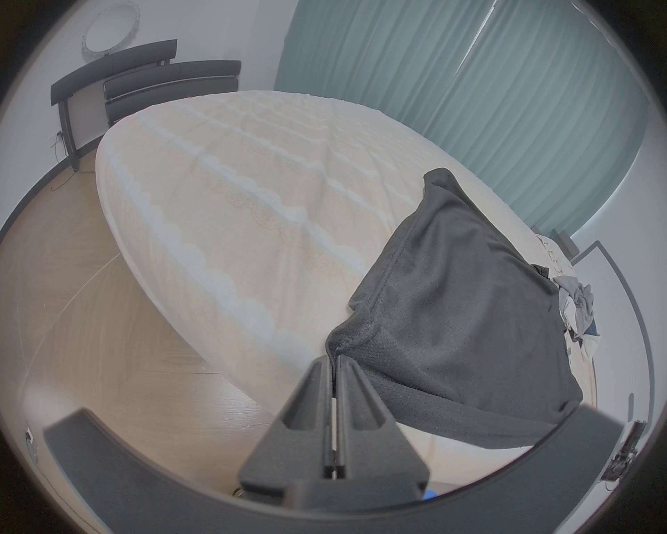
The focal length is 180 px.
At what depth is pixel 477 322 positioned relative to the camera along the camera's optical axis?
131 millimetres

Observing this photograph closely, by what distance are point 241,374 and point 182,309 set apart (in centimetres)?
5.5

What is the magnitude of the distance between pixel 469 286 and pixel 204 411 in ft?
1.87

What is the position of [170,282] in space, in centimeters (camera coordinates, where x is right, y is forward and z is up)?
(-10.5, 9.2, -1.0)

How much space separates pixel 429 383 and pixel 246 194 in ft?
0.64

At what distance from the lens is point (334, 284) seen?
116mm

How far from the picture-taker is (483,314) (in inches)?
5.36

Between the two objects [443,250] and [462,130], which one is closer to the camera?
[443,250]

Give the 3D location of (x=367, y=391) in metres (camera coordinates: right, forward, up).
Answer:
(0.014, 0.061, -0.049)

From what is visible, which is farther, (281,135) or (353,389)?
(281,135)

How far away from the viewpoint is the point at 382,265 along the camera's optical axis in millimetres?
136

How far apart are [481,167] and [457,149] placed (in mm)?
240

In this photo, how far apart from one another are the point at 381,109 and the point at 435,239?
167.1cm

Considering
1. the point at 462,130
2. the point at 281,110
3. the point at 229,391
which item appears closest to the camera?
the point at 281,110

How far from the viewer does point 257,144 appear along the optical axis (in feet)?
0.60

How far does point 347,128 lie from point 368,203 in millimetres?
297

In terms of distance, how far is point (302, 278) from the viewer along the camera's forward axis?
11.1cm

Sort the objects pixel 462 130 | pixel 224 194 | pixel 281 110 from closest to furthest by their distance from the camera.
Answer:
1. pixel 224 194
2. pixel 281 110
3. pixel 462 130

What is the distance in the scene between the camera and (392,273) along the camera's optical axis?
5.16 inches

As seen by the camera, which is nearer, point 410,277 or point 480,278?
point 410,277

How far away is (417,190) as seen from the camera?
0.26 metres

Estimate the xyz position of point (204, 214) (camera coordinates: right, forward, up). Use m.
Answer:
(-0.093, 0.112, 0.038)

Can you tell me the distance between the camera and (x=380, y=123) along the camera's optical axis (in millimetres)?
565
